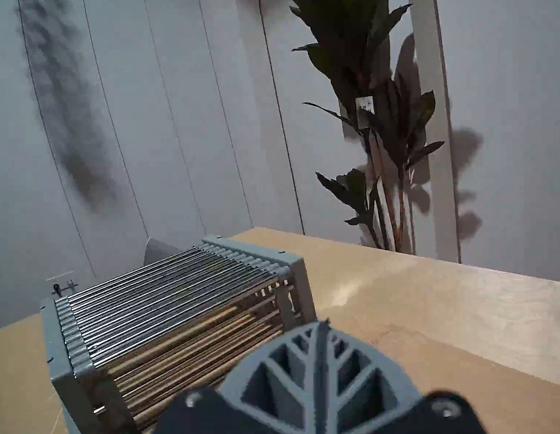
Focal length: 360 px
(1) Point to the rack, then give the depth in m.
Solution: (x=170, y=323), 0.29 meters
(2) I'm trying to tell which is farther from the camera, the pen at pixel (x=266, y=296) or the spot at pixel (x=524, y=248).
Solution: I can't tell, because I don't see any pen.
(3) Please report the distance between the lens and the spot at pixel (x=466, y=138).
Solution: About 1.49 meters from the camera.
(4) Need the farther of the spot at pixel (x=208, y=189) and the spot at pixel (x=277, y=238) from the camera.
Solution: The more distant is the spot at pixel (x=208, y=189).
